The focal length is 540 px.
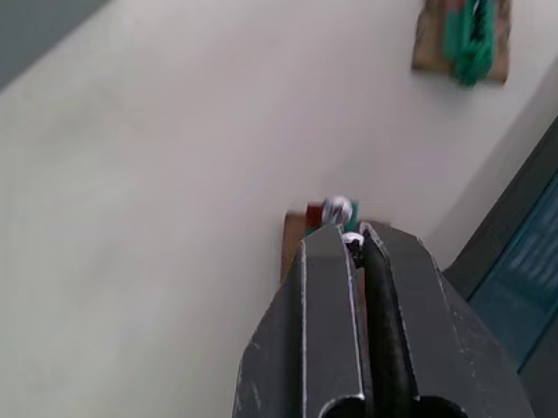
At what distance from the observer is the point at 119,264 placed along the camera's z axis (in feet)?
0.49

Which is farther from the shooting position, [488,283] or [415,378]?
[488,283]

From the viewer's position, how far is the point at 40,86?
0.17 meters

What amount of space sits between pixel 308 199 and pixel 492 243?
0.05 metres

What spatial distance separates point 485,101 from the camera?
0.15m

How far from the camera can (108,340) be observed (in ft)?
0.47

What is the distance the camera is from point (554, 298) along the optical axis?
11.0 cm

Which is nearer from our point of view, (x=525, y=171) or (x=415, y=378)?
(x=415, y=378)

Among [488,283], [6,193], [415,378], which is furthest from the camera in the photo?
[6,193]

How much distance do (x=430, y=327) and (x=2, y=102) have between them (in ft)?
0.51

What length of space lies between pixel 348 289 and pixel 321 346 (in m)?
0.01

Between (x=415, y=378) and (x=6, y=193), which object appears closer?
(x=415, y=378)

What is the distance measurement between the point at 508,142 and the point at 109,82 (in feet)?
0.40

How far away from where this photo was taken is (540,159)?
0.418ft

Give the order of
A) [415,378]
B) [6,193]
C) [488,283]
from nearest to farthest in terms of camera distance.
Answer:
[415,378] < [488,283] < [6,193]

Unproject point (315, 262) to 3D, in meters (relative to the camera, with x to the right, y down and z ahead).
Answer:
(0.005, 0.008, 0.077)

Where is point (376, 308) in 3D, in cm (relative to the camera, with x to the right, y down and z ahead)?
(1.3, 1.4, 7.3)

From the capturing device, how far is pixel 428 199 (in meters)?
0.15

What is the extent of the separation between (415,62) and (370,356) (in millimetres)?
109

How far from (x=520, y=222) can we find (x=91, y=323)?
0.11 metres

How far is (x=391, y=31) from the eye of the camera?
16.4cm

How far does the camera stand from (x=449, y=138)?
153 mm

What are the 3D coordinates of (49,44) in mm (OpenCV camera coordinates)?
(-69, -50, 166)
